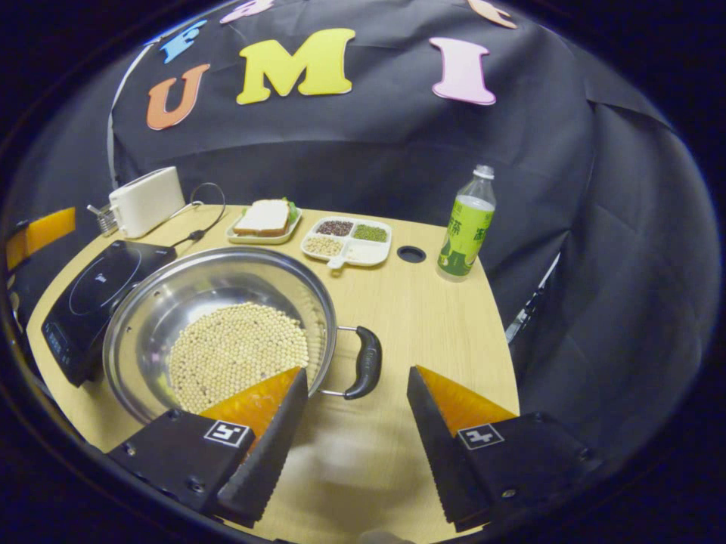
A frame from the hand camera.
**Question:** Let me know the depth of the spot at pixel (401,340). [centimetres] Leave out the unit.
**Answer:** 29.8

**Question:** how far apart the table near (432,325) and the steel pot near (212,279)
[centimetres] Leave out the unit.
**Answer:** 31.6

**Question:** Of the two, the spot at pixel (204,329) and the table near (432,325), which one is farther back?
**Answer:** table near (432,325)

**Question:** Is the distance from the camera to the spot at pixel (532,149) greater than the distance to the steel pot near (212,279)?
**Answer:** yes

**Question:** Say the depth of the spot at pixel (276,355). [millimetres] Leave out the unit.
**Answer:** 241

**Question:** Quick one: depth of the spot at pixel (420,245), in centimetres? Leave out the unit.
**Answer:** 49.9

